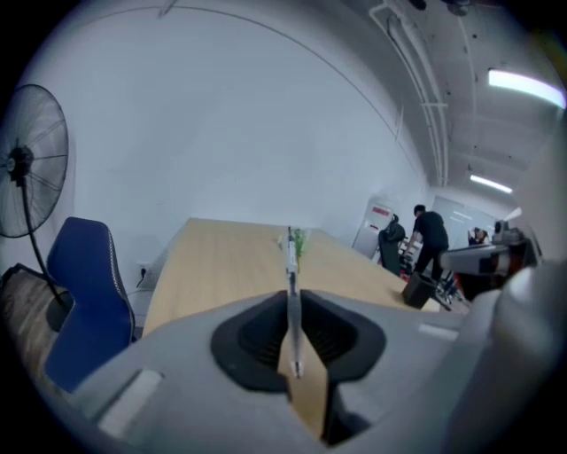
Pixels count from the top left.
1. What's the camera depth reading for point (359, 165)? (in millimeters) Tell me briefly.
About 1169 mm from the camera.
2. how far away is point (403, 285) from the camera in this shot
(in millimeters) Tell me briefly.
Depth: 528 mm.
3. Depth of point (260, 151) from the viewer? (in millimeters) Tell me briefly.
Estimated at 731 mm.
4. what depth is point (212, 172) at
(in millimeters) Tell me briefly.
651 mm or so.
5. which one closer to camera, point (171, 210) or point (335, 223)? Tell me briefly.
I'd say point (171, 210).
6. In this picture, how far from the camera is point (330, 310)? (in millimeters) Tell me briefly.
I'd estimate 70 mm.
7. If I drew a straight line from point (260, 151) to point (330, 310), how long would it be? (in millimeters) Tell me briefly.
Estimated: 852 mm.
